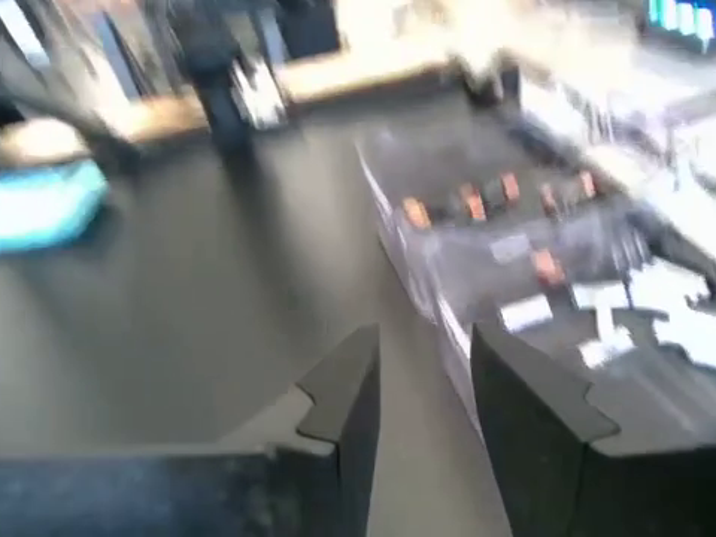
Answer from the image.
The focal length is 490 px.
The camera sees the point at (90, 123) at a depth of 27 in.
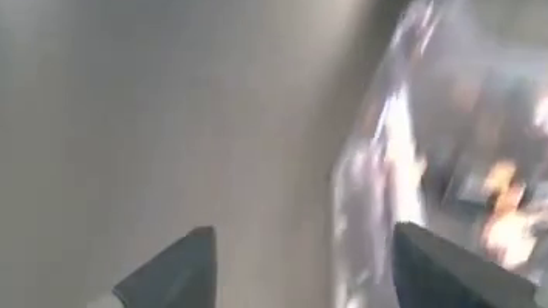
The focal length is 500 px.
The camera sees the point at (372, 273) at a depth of 10 in.
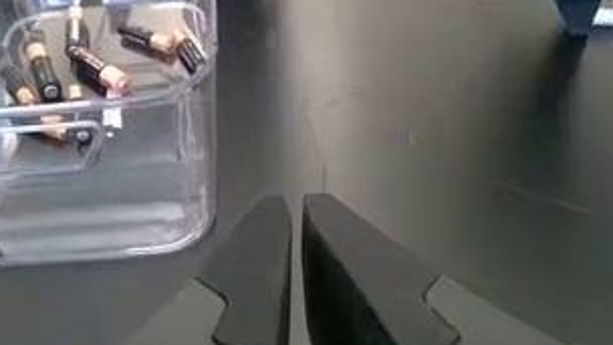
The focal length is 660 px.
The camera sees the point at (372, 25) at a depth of 18 in.
